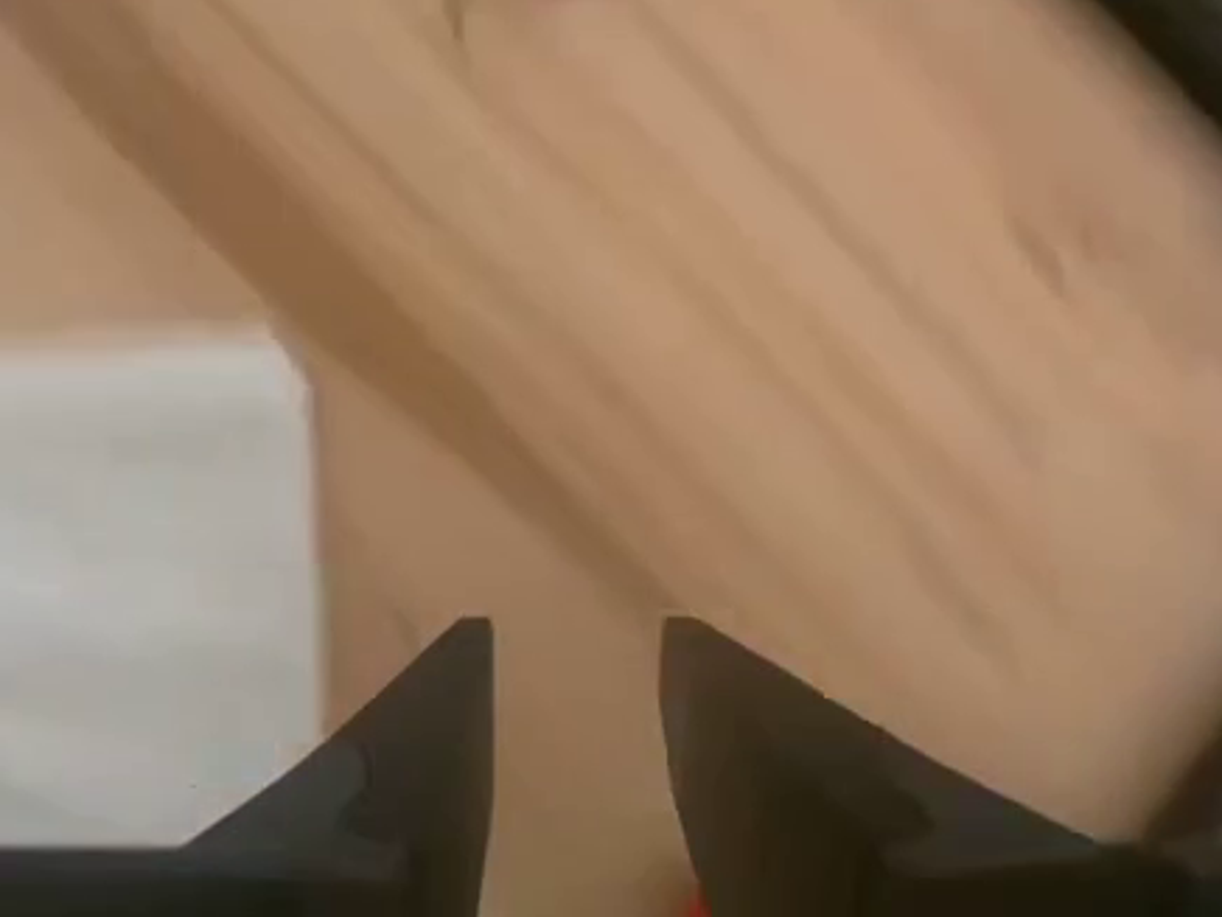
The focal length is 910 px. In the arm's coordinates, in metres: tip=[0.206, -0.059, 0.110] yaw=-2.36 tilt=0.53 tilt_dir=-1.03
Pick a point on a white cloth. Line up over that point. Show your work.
White cloth: pixel (51, 626)
Going straight down, the gripper lands at: (474, 639)
Error right in the picture ≈ -0.100 m
Error up in the picture ≈ 0.002 m
Picture right, in the arm's axes = (cos(yaw), sin(yaw)) = (cos(-2.36), sin(-2.36)) = (-0.710, -0.704)
Picture up, in the arm's axes = (-sin(yaw), cos(yaw)) = (0.704, -0.710)
Move = error right × picture right + error up × picture up = -0.100 × (-0.710, -0.704) + 0.002 × (0.704, -0.710) = (0.072, 0.069) m
Target = tip + move = (0.206, -0.059) + (0.072, 0.069) = (0.278, 0.010) m
Length of the move = √(0.072² + 0.069²) = 0.100 m
Lined up before the move (within 0.02 m)? 0.100 ≥ 0.02, so no
